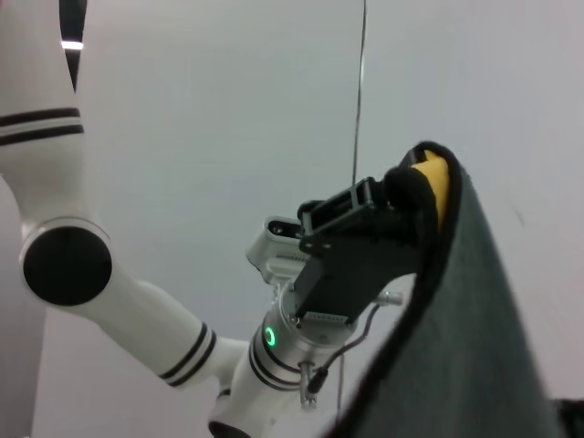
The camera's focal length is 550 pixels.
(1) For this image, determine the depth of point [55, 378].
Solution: 767 mm
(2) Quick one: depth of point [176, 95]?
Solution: 832 mm
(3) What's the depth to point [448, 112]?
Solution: 835 mm
